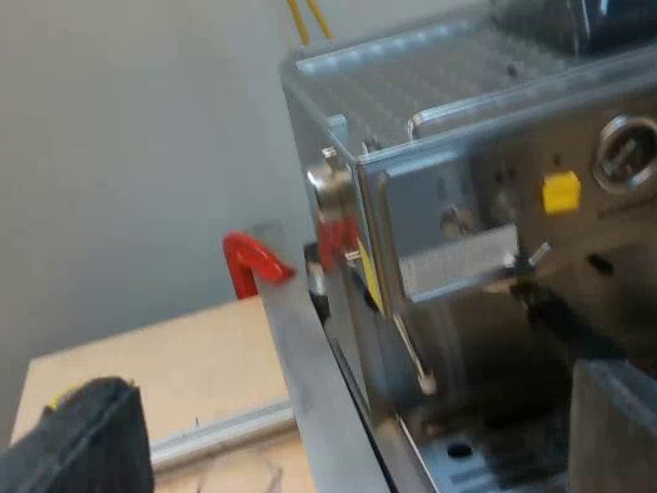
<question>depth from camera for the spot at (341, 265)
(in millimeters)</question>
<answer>546</answer>
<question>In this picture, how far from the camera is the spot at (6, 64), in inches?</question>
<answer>37.9</answer>
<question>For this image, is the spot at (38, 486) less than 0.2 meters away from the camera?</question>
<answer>Yes</answer>
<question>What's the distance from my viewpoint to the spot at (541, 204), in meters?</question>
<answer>0.422</answer>
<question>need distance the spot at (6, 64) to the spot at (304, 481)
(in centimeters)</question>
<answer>65.5</answer>
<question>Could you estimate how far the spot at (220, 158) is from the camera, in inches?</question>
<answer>42.8</answer>
